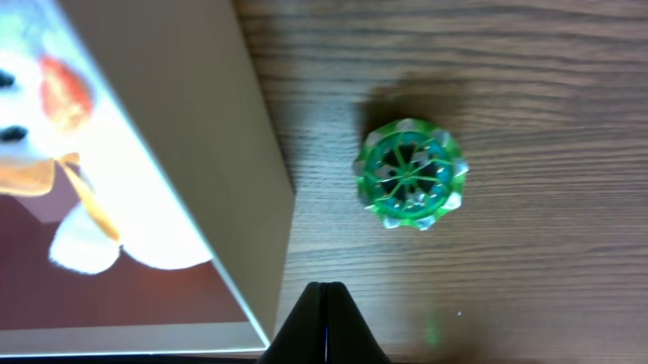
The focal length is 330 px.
**Question:** Tell me the width of the green spinner in the real world. Roughly is fine.
**Answer:** It measures about 5 cm.

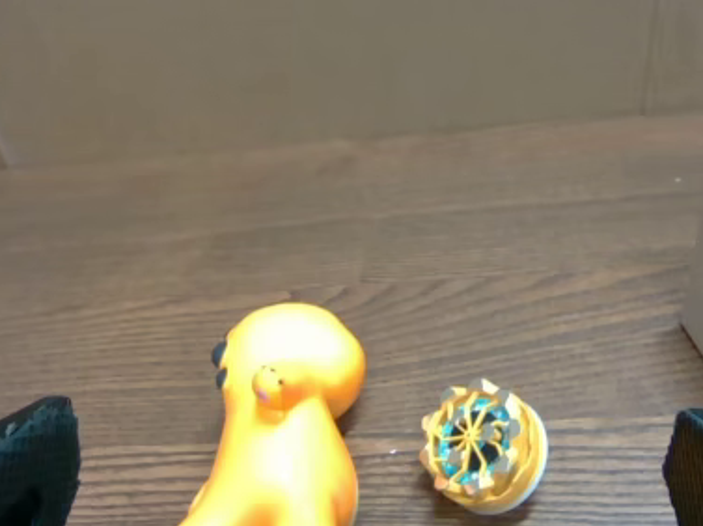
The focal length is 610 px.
**Question:** Tell me the width of the small round gold toy near [483, 456] in the real world. Roughly is fine.
**Answer:** It measures about 5 cm.

